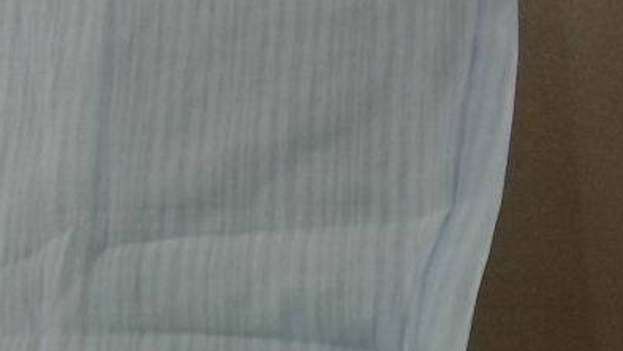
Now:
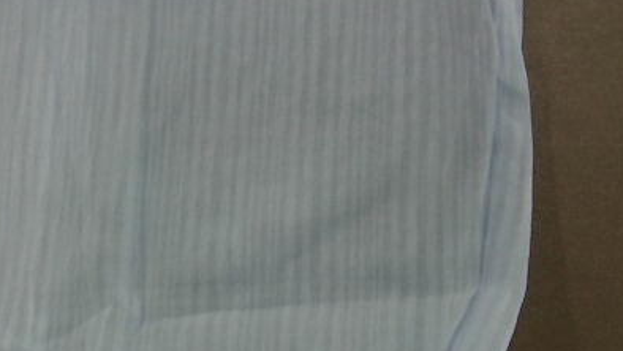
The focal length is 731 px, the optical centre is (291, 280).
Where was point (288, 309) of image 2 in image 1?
[261, 234]
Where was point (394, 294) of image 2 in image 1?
[373, 220]
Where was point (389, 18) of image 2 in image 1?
out of view
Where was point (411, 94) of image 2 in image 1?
[397, 6]
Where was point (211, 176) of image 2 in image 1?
[180, 93]
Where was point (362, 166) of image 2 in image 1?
[343, 84]
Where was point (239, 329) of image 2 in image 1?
[208, 255]
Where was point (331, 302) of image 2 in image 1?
[306, 228]
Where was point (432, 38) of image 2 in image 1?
out of view
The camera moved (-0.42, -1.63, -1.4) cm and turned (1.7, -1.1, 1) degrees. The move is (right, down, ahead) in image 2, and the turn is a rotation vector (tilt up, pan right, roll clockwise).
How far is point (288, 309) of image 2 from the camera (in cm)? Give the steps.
Match in image 1: (261, 234)
Lens distortion: small
With the camera's turn undone = (261, 234) rotated by (-1.7, 1.1, -1) degrees = (274, 256)
Shift in y = 256 - 309 = -53 px
Pixels from centre = 256 - 280 = -24 px
Depth = (focal length * move down - pixels from centre * move ahead) / shift = (731 * (-1.63) - (-24) * (-1.4)) / (-53) = (-1191.53 - 33.6) / (-53) = -1225.13 / (-53) = 23.1 cm
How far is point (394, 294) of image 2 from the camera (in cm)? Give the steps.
Match in image 1: (373, 220)
Lens distortion: small
With the camera's turn undone = (373, 220) rotated by (-1.7, 1.1, -1) degrees = (386, 240)
Shift in y = 240 - 294 = -54 px
Pixels from centre = 240 - 280 = -40 px
Depth = (focal length * move down - pixels from centre * move ahead) / shift = (731 * (-1.63) - (-40) * (-1.4)) / (-54) = (-1191.53 - 56) / (-54) = -1247.53 / (-54) = 23.1 cm
